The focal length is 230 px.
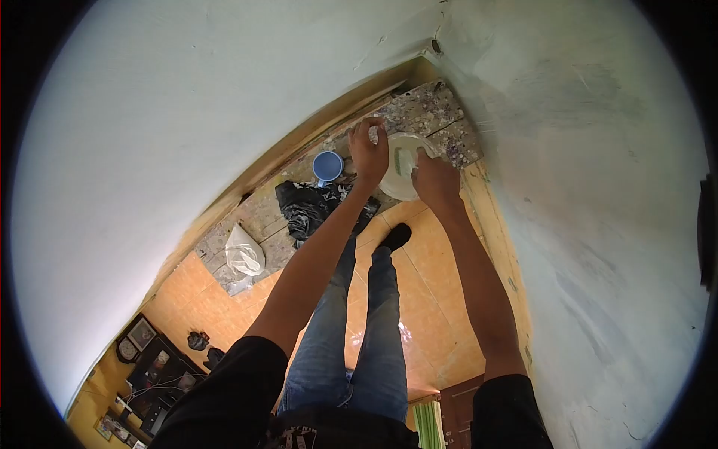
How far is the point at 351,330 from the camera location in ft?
4.681

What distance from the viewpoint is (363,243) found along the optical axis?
47.68 inches

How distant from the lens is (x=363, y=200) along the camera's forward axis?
0.430m

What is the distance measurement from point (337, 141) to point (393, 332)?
1.990 ft

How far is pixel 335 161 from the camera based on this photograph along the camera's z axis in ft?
1.949

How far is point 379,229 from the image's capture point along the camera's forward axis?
3.811ft

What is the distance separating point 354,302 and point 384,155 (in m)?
1.114

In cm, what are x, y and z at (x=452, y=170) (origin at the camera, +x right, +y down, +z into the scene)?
(15.6, -11.2, 37.9)

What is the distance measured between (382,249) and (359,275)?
0.768ft

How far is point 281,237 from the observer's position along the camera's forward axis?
2.298 feet

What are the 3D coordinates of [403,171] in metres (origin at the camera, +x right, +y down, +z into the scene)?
(0.091, -0.143, 0.516)

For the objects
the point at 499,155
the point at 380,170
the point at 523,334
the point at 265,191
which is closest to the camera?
the point at 380,170

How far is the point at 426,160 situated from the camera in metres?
0.398

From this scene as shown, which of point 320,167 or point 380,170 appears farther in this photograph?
point 320,167

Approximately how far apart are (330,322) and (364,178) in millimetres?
451

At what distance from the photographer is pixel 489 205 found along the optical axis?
2.702 feet

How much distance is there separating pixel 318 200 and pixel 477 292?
0.448 metres

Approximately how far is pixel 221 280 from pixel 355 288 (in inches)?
30.77

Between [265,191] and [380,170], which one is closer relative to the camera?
[380,170]

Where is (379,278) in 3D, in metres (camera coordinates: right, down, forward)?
(0.064, 0.193, 0.966)

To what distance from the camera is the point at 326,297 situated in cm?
73.3

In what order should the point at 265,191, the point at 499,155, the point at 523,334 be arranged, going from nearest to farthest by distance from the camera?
the point at 499,155
the point at 265,191
the point at 523,334
